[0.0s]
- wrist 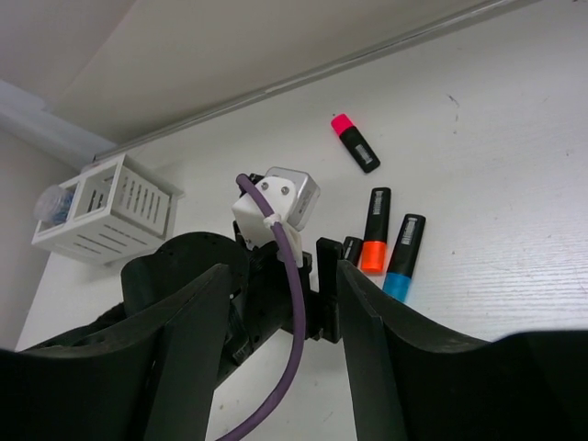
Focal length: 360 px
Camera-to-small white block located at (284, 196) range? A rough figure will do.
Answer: 27 cm.
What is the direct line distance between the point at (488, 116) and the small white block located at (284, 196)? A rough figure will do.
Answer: 30 cm.
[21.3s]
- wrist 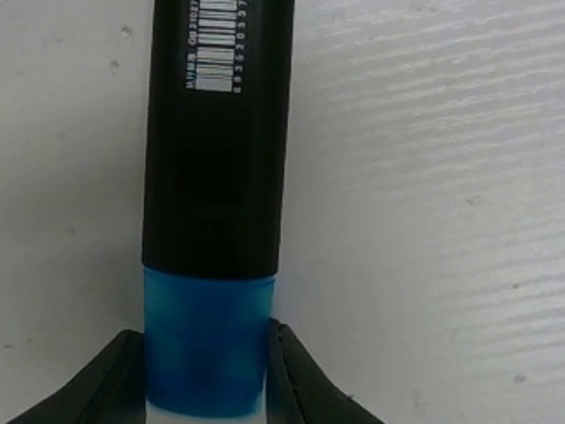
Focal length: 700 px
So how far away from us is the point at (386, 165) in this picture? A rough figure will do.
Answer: 15 cm.
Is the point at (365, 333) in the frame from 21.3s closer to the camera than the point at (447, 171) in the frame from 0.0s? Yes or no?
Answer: Yes.
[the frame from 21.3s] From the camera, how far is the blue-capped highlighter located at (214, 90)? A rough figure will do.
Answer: 13 cm.
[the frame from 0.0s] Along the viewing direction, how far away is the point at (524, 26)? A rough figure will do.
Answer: 45 cm.
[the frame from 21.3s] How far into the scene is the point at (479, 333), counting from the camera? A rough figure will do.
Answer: 16 cm.
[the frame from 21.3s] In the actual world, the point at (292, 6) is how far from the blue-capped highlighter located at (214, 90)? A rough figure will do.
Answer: 2 cm.
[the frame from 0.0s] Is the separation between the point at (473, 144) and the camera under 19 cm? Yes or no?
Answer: No.
